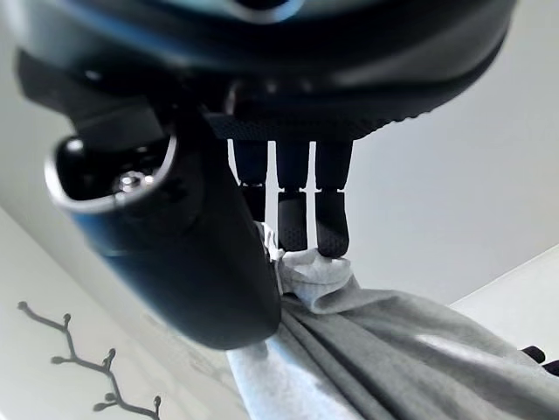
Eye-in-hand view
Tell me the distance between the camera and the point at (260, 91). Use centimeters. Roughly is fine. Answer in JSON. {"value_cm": 5}
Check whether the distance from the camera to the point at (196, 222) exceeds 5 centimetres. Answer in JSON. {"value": true}
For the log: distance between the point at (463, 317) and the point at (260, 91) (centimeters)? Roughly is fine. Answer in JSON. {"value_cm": 13}
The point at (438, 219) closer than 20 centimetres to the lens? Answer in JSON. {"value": false}
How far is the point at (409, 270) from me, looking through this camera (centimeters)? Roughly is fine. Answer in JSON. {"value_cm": 59}
